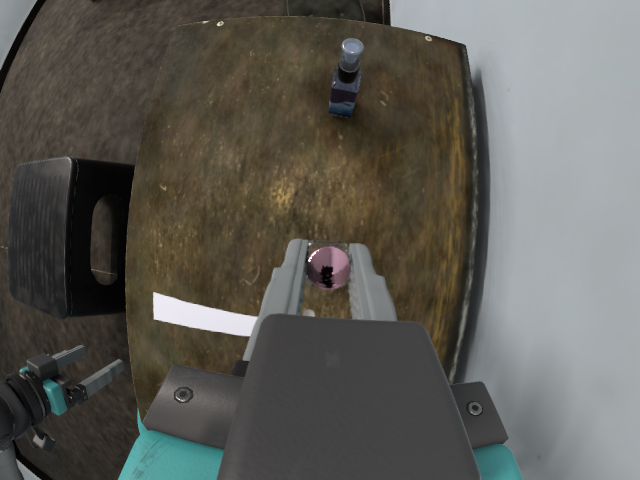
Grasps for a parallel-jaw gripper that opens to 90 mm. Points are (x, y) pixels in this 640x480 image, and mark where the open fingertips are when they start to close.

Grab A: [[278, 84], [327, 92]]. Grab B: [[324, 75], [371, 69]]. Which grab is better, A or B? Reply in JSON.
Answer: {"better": "B", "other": "misses"}

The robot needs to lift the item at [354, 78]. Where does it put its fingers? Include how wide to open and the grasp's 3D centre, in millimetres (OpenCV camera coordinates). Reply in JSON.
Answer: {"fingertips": [[324, 66], [372, 74]], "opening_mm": 38, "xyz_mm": [22, -131, 188]}

